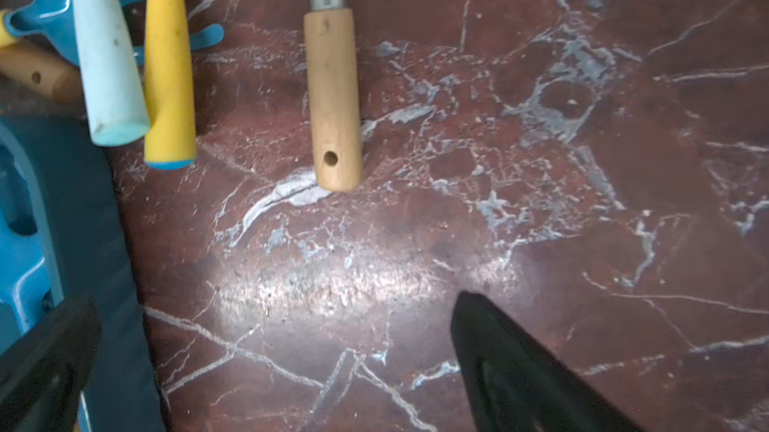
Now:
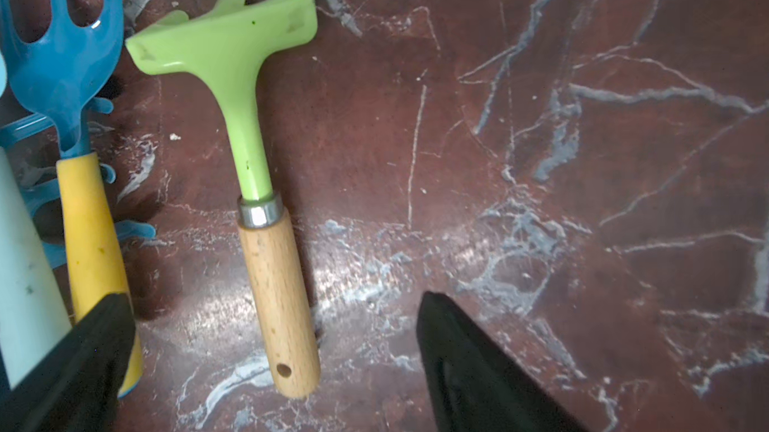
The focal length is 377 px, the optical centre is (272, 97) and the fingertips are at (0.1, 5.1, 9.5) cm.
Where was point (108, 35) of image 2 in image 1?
out of view
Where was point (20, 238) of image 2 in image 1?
[111, 4]
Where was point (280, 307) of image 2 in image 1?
[336, 90]
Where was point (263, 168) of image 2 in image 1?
out of view
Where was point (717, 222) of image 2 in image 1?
out of view
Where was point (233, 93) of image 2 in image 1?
out of view
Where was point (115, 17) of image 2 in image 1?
out of view
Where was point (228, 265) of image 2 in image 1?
[283, 85]
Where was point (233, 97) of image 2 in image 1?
out of view
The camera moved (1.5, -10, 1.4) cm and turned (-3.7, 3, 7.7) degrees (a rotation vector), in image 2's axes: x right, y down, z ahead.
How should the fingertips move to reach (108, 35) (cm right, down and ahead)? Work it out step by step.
Match in image 1: out of view, so can't triangulate
Estimated depth ≈ 17.2 cm
Right of the camera = (x − centre x) × depth ÷ focal length = (108 − 272) × 17.2 ÷ 377 = -7.5 cm
Down from the camera = (y − centre y) × depth ÷ focal length = (35 − 97) × 17.2 ÷ 377 = -2.8 cm
From the fingertips = (right, down, depth) − fingertips = (-7.5, -2.8, 17.2) − (0.1, 5.1, 9.5) = (-7.6, -7.9, 7.7) cm
Would closing now pinch that exact spot? no
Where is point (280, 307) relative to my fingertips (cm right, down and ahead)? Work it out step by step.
Match in image 1: (336, 90)
Lens distortion: small
With the camera's turn undone = (336, 90) rotated by (3.7, -3, -7.7) degrees = (313, 59)
Parallax in y = 59 − 307 = -248 px
Pixels from centre = 59 − 97 = -38 px
Depth = (focal length × move down − pixels from centre × move ahead) ÷ parallax = (377 × (-10) − (-38) × 1.4) ÷ (-248) = (-3770 − (-53.2)) ÷ (-248) = -3716.8 ÷ (-248) = 15.0 cm
Right of the camera ≈ 0.3 cm
Down from the camera ≈ 7.8 cm
From the fingertips = (right, down, depth) − fingertips = (0.3, 7.8, 15.0) − (0.1, 5.1, 9.5) = (0.2, 2.7, 5.5) cm
Would closing now pinch that exact spot? no
